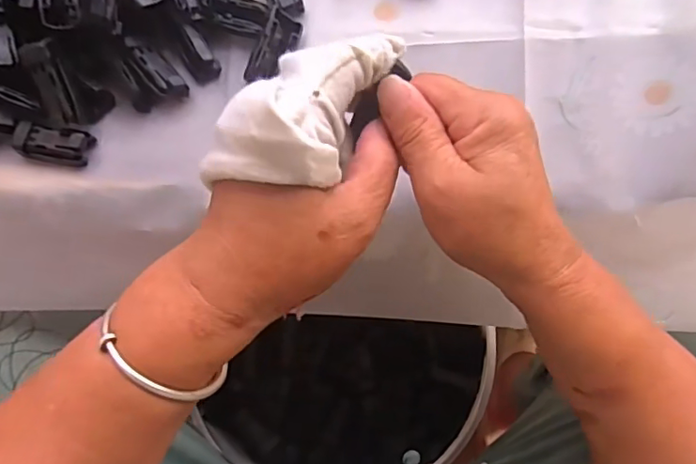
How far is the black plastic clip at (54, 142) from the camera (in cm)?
32.5
